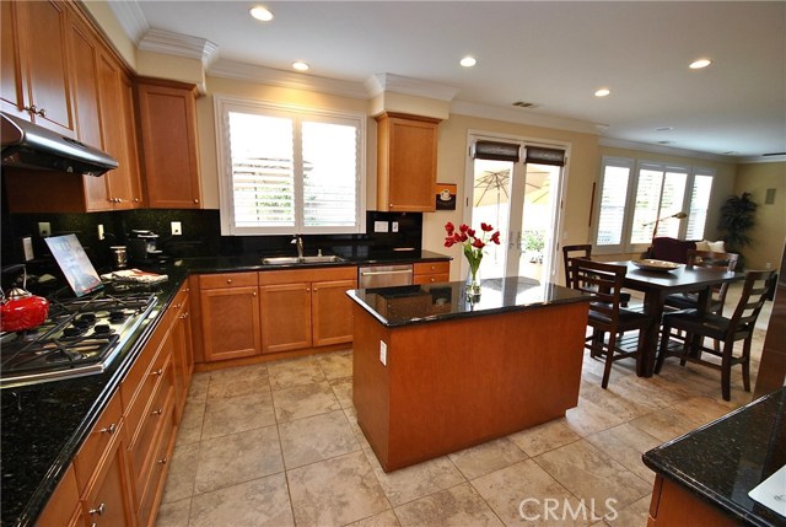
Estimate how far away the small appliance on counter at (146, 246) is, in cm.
286.1
